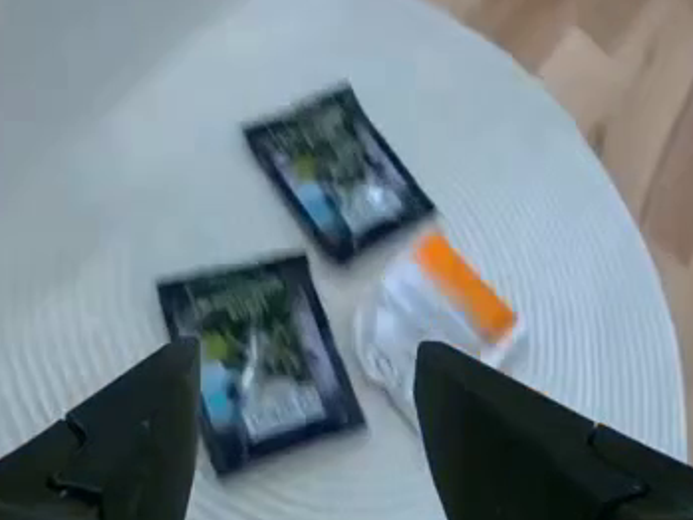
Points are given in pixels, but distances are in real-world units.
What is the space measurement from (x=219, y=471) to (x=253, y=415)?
0.02 m

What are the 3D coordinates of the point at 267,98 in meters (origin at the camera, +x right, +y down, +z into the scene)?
(-0.038, -0.075, 0.298)

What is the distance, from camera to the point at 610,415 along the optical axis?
1.040 ft

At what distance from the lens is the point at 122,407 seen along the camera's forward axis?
0.244ft

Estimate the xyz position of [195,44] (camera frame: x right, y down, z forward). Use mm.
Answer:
(-70, -100, 291)

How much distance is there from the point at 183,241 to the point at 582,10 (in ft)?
1.06

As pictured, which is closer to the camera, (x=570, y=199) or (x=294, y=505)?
(x=294, y=505)

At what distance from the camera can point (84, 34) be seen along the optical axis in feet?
0.87

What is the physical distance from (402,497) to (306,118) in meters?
0.17

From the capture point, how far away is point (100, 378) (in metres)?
0.22

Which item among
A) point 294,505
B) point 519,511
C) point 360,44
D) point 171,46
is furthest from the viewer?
point 360,44

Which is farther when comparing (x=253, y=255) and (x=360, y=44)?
(x=360, y=44)

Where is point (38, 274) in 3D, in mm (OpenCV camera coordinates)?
(-113, 5, 223)

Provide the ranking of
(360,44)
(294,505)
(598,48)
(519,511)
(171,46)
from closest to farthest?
(519,511) < (294,505) < (171,46) < (360,44) < (598,48)

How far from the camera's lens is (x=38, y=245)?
22.7 cm

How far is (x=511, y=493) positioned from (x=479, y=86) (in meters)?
0.32

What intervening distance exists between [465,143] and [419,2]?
0.299 feet

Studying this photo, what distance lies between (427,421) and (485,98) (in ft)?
0.95

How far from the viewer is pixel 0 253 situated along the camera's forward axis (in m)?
0.22

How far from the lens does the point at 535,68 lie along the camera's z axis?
39.4cm

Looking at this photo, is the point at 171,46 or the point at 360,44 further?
the point at 360,44

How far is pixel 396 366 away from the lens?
27.5cm

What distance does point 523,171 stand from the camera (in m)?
0.35
